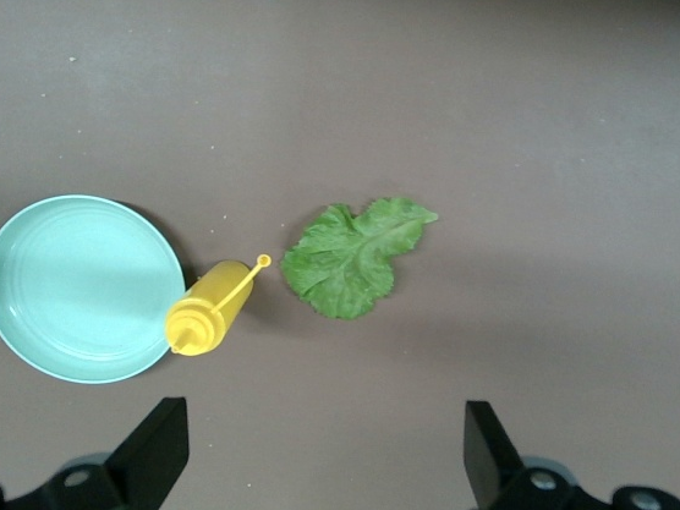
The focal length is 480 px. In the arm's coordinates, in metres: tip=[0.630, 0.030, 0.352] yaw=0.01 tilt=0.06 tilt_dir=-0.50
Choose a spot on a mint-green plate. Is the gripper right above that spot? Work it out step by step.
Mint-green plate: at (82, 279)
Where the gripper would land: (330, 250)
Error right in the picture ≈ -0.261 m
Error up in the picture ≈ -0.026 m
Picture right, in the arm's axes = (cos(yaw), sin(yaw)) = (cos(0.01), sin(0.01)) = (1.000, 0.010)
Picture up, in the arm's axes = (-sin(yaw), cos(yaw)) = (-0.010, 1.000)
Move = error right × picture right + error up × picture up = -0.261 × (1.000, 0.010) + (-0.026) × (-0.010, 1.000) = (-0.261, -0.029) m
New position = tip + move = (0.630, 0.030) + (-0.261, -0.029) = (0.369, 0.001) m
Length of the move = √((-0.261)² + (-0.029)²) = 0.263 m
Lined up (within 0.02 m)? 0.263 ≥ 0.02, so no
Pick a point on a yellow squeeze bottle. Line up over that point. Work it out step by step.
Yellow squeeze bottle: at (199, 319)
Where the gripper would land: (330, 250)
Error right in the picture ≈ -0.100 m
Error up in the picture ≈ -0.029 m
Picture right, in the arm's axes = (cos(yaw), sin(yaw)) = (cos(0.01), sin(0.01)) = (1.000, 0.010)
Picture up, in the arm's axes = (-sin(yaw), cos(yaw)) = (-0.010, 1.000)
Move = error right × picture right + error up × picture up = -0.100 × (1.000, 0.010) + (-0.029) × (-0.010, 1.000) = (-0.100, -0.030) m
New position = tip + move = (0.630, 0.030) + (-0.100, -0.030) = (0.530, 0.000) m
Length of the move = √((-0.100)² + (-0.030)²) = 0.104 m
Lined up already (within 0.02 m)? 0.104 ≥ 0.02, so no
